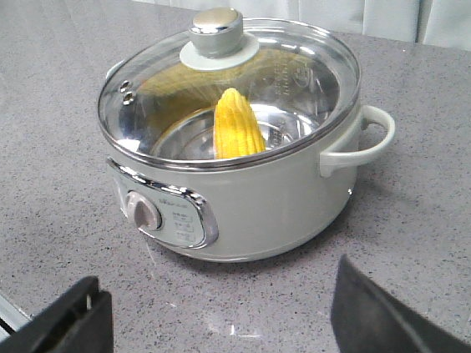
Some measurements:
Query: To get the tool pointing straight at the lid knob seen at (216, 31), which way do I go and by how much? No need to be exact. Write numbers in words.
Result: left zero millimetres; up seventy-four millimetres
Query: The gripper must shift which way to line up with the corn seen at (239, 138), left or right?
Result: right
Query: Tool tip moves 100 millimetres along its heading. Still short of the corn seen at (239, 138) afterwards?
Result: yes
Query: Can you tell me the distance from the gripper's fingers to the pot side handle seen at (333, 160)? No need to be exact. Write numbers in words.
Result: two hundred twenty-one millimetres
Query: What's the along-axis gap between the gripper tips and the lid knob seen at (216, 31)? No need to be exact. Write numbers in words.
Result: two hundred fifty-five millimetres
